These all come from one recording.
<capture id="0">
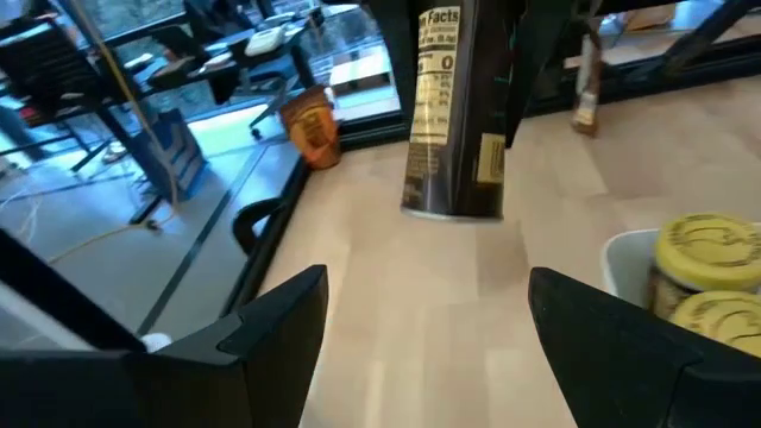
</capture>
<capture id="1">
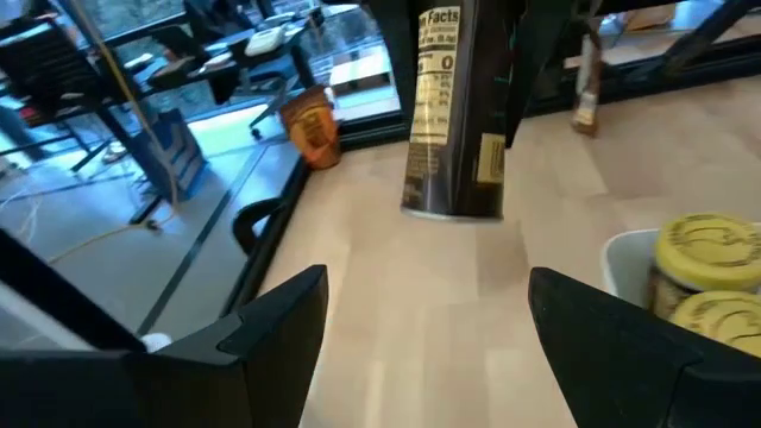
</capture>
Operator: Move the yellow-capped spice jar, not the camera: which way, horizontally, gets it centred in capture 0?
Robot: left
